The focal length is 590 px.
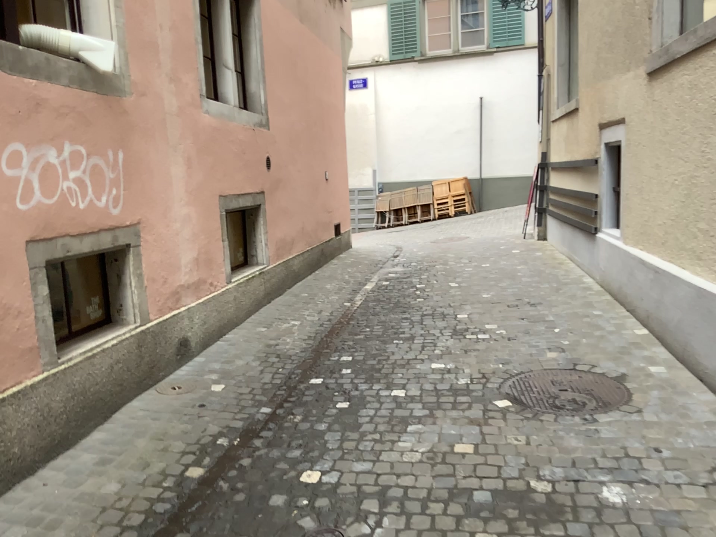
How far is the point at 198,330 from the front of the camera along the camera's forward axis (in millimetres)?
4762

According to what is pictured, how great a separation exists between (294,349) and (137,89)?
2.21m

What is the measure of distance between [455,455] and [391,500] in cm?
48

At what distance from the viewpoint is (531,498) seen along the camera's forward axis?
2.48 m

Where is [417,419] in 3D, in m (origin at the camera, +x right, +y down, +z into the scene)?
(0.36, 0.84, 3.31)

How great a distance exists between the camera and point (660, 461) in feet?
8.77

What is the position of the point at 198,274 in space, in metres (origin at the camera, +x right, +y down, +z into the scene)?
(-1.25, 0.04, 4.82)

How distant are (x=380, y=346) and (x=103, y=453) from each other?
2.20 meters

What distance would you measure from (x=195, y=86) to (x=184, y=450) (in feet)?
10.1

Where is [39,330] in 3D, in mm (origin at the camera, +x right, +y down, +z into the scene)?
(-1555, 305, 2945)

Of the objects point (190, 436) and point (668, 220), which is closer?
point (190, 436)

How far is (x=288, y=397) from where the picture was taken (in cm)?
378

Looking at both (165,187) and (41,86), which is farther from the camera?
(165,187)

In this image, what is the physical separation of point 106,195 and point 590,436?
9.82 feet

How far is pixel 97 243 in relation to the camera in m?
3.42

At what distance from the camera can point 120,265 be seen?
12.6ft

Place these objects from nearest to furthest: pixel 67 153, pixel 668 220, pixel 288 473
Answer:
pixel 288 473
pixel 67 153
pixel 668 220

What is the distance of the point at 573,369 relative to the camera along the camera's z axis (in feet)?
12.7

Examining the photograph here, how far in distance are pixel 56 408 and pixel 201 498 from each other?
97cm

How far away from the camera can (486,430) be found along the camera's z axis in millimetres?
3107

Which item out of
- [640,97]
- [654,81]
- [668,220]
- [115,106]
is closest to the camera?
[115,106]

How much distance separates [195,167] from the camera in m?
4.84

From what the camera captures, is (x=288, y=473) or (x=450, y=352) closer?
(x=288, y=473)
